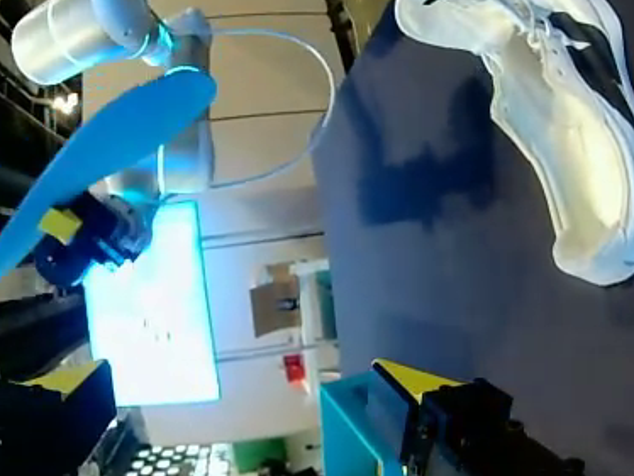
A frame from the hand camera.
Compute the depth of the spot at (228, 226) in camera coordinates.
about 212.5 centimeters
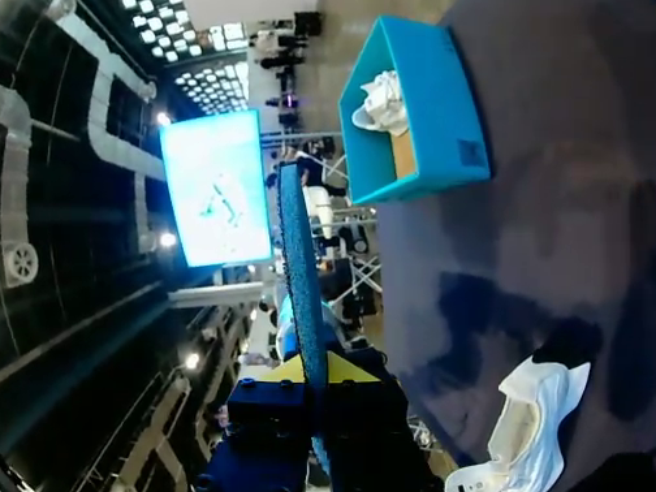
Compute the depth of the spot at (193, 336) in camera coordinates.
about 629.9 centimeters
